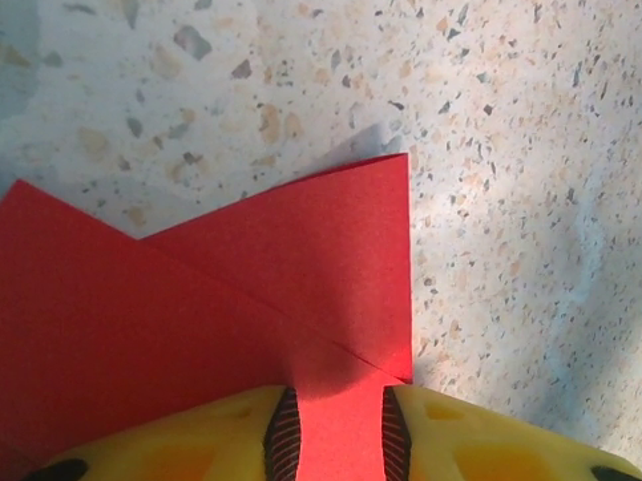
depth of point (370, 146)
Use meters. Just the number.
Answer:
0.088
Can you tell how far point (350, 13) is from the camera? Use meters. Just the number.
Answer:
0.077
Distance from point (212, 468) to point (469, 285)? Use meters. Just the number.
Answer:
0.076
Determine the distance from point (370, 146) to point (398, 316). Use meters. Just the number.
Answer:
0.035
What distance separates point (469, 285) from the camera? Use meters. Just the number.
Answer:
0.120
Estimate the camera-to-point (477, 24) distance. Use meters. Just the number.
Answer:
0.095
